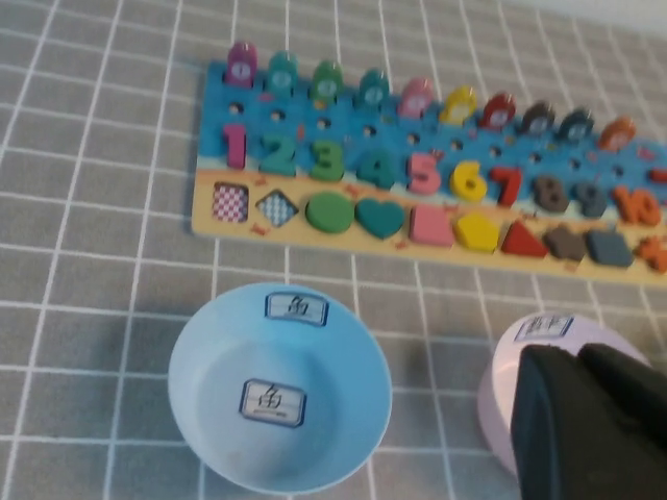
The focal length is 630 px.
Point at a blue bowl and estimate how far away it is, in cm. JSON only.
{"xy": [281, 380], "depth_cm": 39.5}
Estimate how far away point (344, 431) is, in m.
0.38
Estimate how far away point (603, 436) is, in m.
0.08
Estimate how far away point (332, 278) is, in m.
0.45
